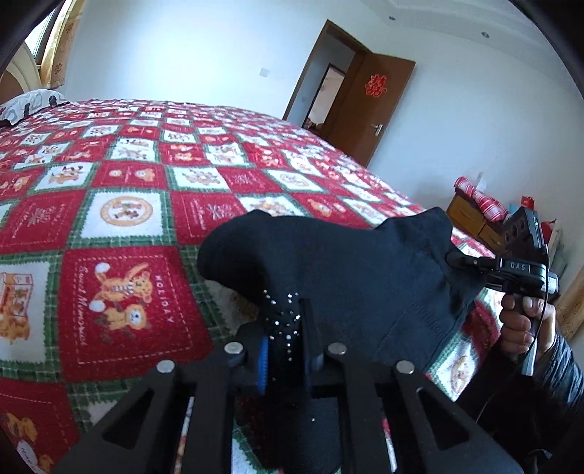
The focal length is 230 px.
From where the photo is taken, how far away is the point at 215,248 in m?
0.135

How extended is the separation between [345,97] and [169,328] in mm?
3297

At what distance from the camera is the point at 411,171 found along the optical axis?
6.645 ft

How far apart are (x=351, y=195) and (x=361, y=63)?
10.198 ft

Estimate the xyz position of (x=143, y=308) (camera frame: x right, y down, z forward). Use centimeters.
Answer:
(-8.7, 3.6, 11.4)

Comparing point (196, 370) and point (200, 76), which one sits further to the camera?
point (200, 76)

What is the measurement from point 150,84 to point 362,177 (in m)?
2.074

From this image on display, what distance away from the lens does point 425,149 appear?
73.26 inches

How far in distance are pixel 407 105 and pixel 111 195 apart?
2852 mm

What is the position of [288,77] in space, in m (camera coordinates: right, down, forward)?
(0.036, -1.928, 1.966)

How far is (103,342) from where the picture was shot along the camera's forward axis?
85 mm

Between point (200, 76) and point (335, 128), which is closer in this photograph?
point (200, 76)

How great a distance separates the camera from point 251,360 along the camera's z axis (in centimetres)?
7.3

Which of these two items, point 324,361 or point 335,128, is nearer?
point 324,361

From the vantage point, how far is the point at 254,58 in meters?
1.653

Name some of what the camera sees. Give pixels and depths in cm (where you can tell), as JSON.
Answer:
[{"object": "red patchwork bedspread", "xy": [120, 218], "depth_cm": 15.5}, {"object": "wooden cabinet", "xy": [474, 218], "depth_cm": 114.8}, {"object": "pillow", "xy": [29, 104]}, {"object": "open brown door", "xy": [369, 106], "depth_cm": 221.3}]

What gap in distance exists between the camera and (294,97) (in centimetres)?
220.1

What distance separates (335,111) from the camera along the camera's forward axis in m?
2.642
